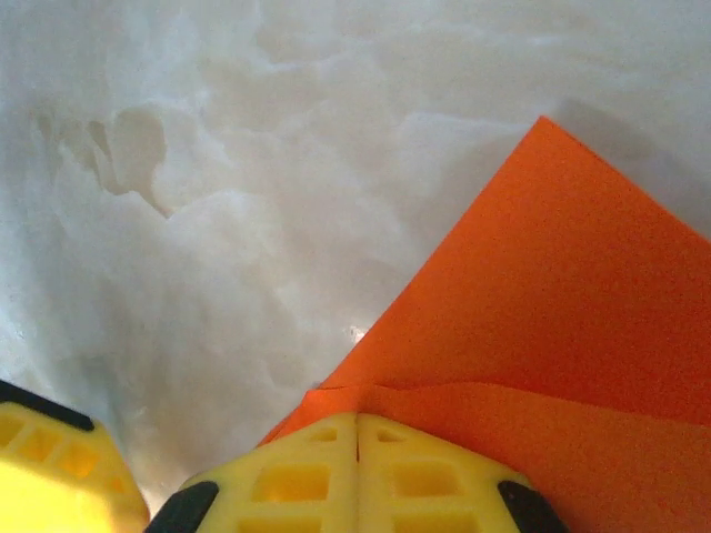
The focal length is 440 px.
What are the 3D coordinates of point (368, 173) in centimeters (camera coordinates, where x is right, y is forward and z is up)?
(0.2, 8.3, 1.8)

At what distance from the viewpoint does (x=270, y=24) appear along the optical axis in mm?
90

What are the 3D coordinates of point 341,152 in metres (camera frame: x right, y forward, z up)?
(-0.003, 0.085, 0.023)

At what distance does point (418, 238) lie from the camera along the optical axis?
0.079 meters

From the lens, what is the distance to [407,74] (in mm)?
75

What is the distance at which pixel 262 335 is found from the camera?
0.107 meters

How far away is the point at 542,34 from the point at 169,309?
0.374 feet

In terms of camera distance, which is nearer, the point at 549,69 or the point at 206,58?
the point at 549,69

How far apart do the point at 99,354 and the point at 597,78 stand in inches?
6.72

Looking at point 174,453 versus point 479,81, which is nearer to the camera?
point 479,81

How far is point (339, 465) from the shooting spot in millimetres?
68

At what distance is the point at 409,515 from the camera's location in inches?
2.26

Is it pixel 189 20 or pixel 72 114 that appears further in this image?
pixel 72 114

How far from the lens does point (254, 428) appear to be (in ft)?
0.377

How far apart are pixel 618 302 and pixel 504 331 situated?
17 millimetres

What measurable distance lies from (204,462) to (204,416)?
0.016 meters

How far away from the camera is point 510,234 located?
69 mm
